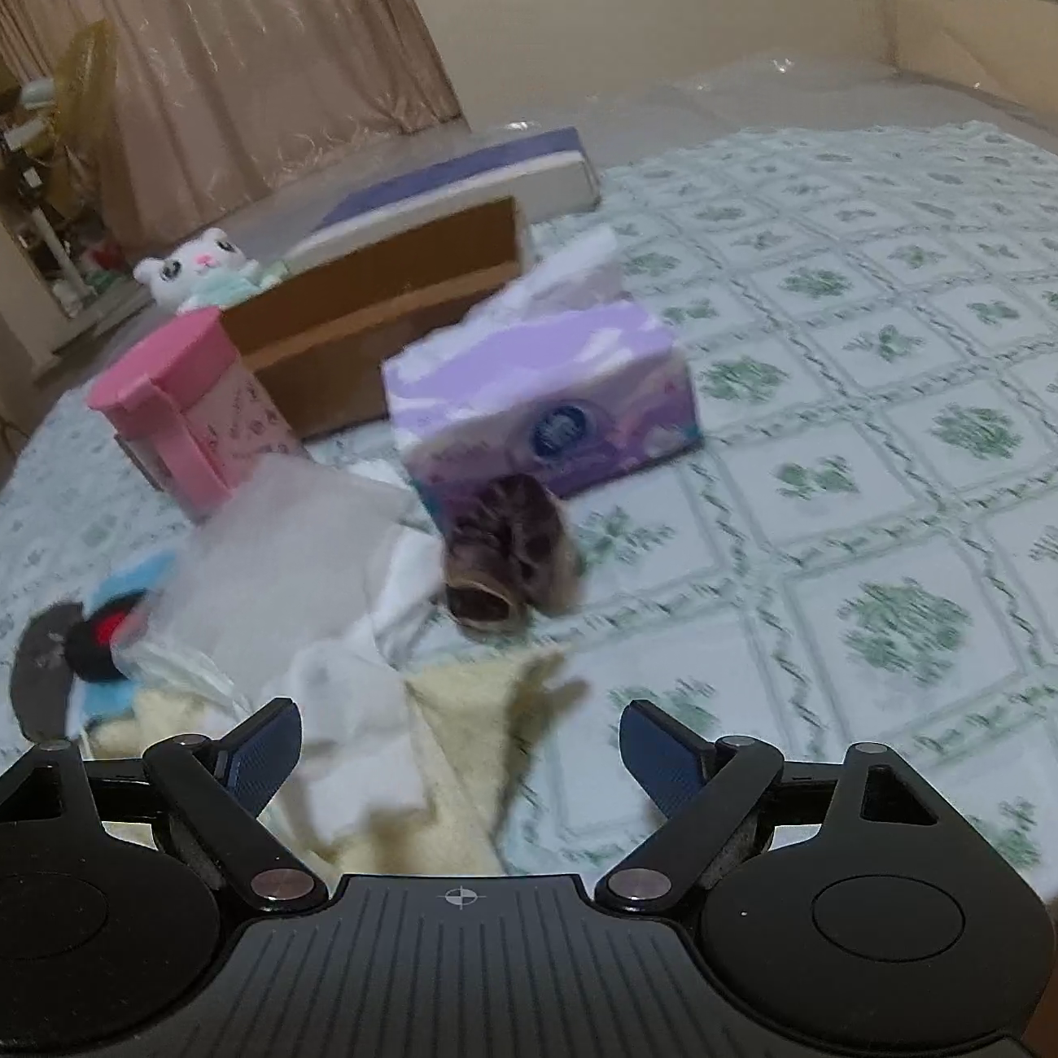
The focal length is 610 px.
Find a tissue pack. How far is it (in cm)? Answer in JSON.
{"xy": [567, 398], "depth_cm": 25.0}
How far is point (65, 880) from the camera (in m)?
0.05
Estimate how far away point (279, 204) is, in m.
1.55
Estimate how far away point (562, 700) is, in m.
0.22
